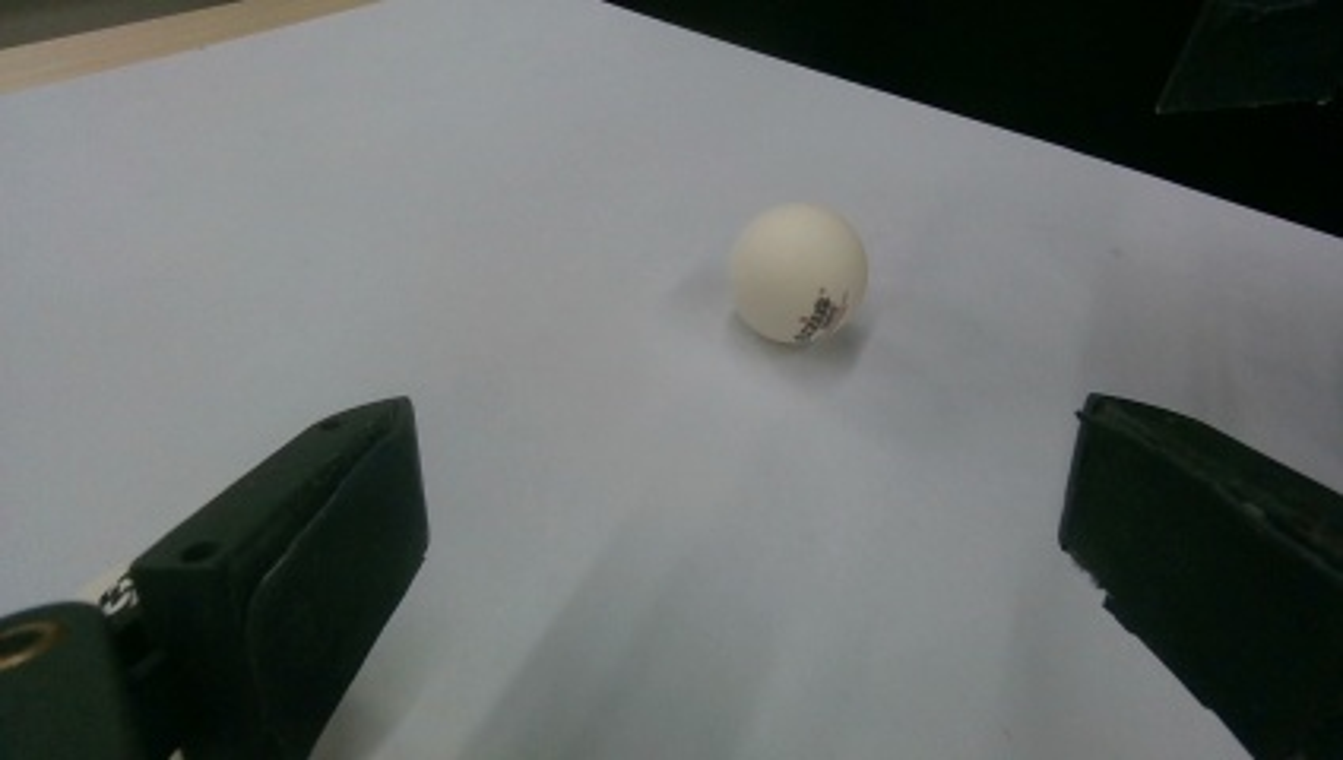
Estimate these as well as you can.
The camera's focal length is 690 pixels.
the white table tennis ball at pixel (799, 258) - width: 4 centimetres
viewer distance to the white table tennis ball at pixel (799, 258): 18 centimetres
